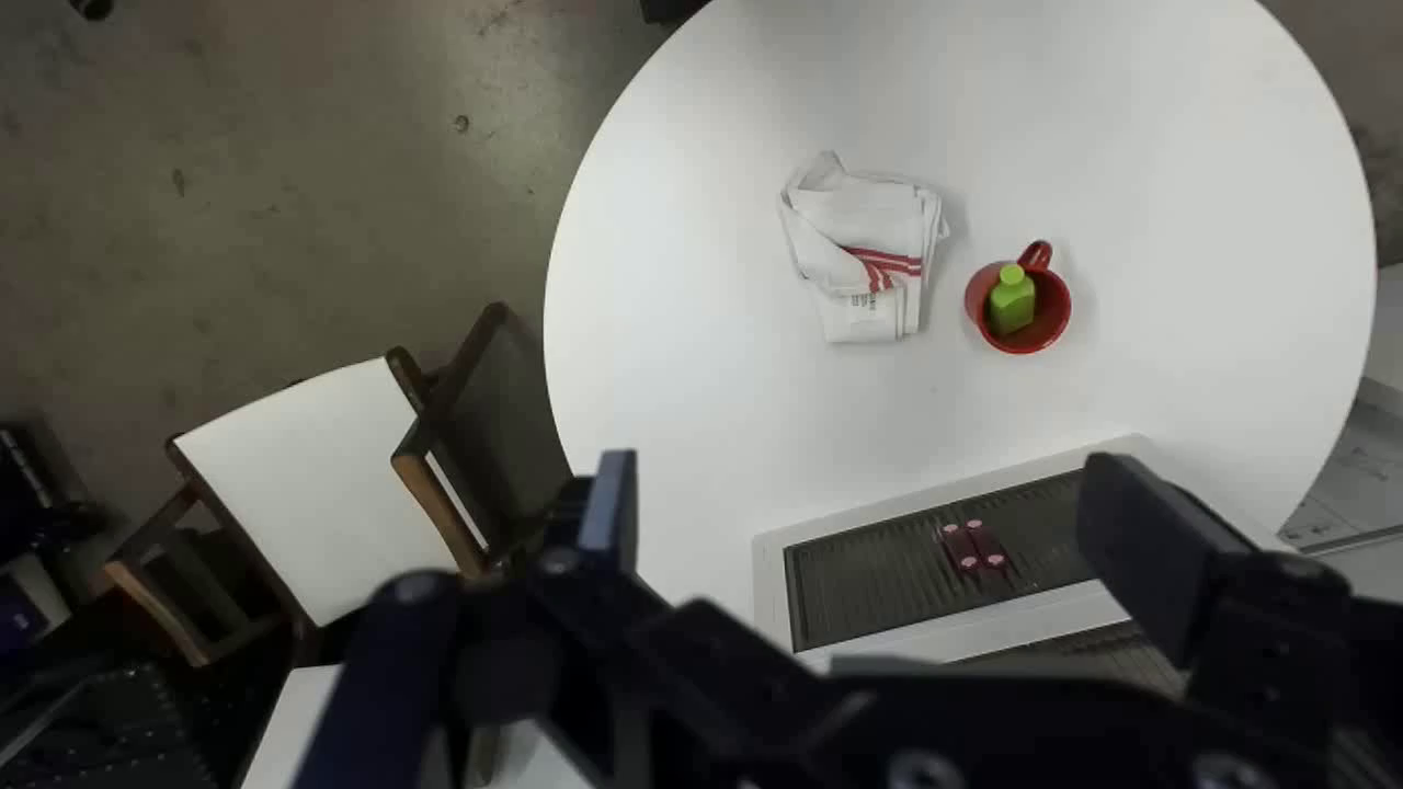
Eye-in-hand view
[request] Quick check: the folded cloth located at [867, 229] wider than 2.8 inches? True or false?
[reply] True.
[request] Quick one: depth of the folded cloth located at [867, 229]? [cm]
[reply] Roughly 86.5 centimeters.
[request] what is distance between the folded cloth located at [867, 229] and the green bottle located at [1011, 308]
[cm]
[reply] Roughly 18.0 centimeters.
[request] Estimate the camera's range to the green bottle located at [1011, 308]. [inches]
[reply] Roughly 34.5 inches.
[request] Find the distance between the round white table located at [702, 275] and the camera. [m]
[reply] Roughly 0.951 meters.
